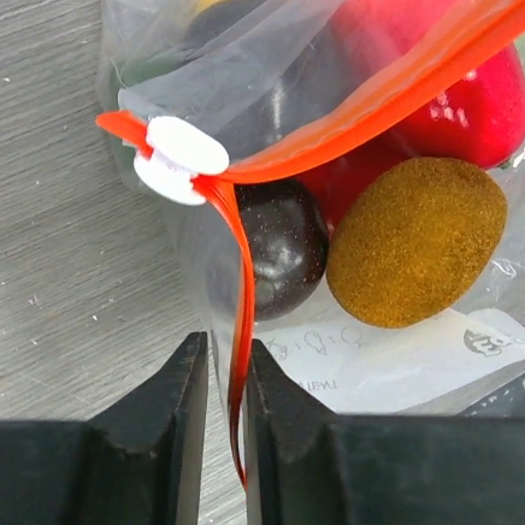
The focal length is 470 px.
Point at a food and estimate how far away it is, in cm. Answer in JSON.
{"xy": [412, 246], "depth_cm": 16.2}
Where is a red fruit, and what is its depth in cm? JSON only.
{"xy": [476, 123], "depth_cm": 17.3}
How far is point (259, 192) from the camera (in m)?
0.171
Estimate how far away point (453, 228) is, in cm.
16.2
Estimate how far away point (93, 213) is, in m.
0.258
